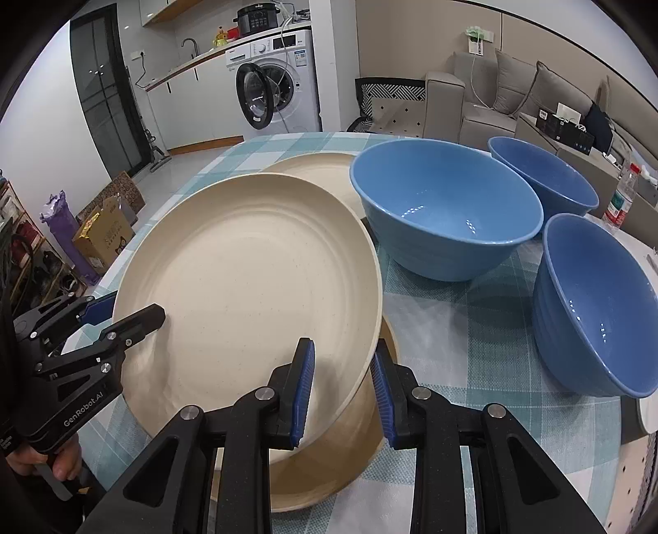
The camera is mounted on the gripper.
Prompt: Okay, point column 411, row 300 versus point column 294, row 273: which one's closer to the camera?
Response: Point column 294, row 273

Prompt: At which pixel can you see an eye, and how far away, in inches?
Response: Eye not found

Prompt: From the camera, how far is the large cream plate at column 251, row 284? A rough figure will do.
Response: 6 in

